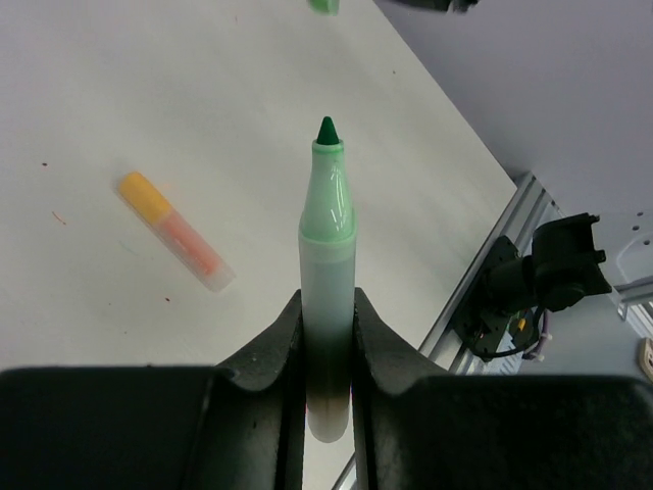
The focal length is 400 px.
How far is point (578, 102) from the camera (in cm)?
62.4
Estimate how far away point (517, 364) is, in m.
0.510
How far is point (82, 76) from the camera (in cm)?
34.0
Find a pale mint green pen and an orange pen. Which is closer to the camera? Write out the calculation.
Pale mint green pen: at (328, 224), depth ≈ 9.2 cm
Orange pen: at (139, 193), depth ≈ 31.5 cm
Comparison: 9.2 < 31.5
Answer: pale mint green pen
